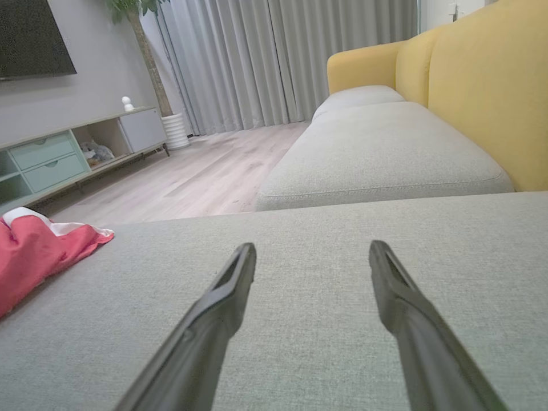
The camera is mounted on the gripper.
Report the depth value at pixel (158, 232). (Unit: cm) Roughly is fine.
47 cm
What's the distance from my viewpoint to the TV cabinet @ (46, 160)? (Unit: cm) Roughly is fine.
199 cm
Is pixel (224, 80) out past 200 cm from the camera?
yes
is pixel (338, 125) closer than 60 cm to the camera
no
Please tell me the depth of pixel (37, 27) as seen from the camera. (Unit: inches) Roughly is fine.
89 in
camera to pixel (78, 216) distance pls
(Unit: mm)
1894 mm
